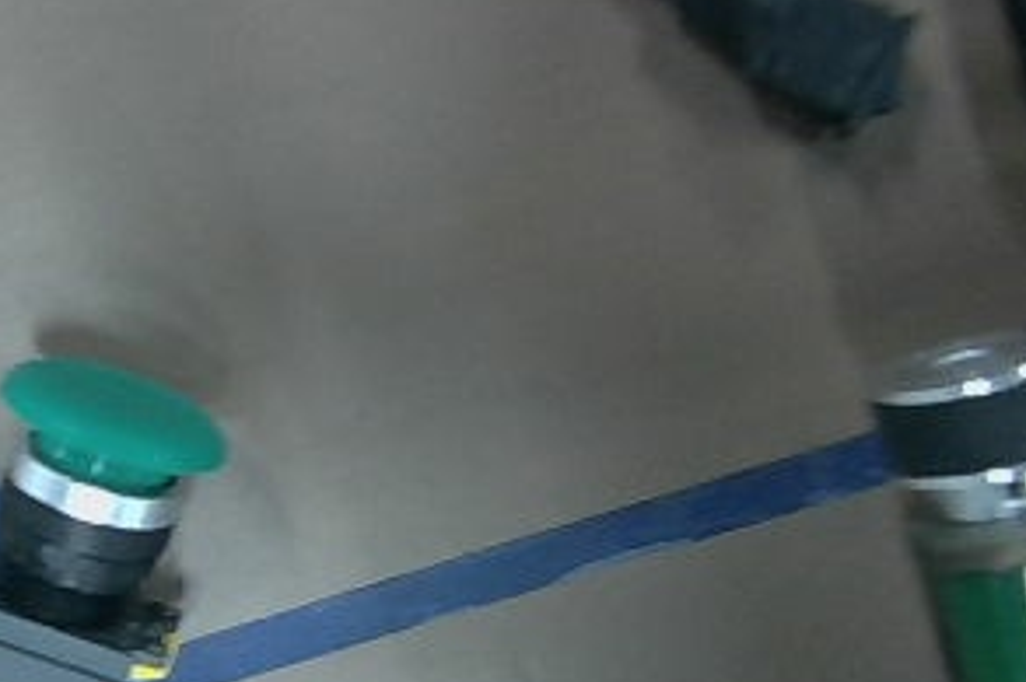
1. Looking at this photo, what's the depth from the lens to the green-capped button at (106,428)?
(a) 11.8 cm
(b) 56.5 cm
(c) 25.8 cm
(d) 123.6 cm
(c) 25.8 cm
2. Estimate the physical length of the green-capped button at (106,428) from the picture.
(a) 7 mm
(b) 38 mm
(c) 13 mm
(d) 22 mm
(b) 38 mm
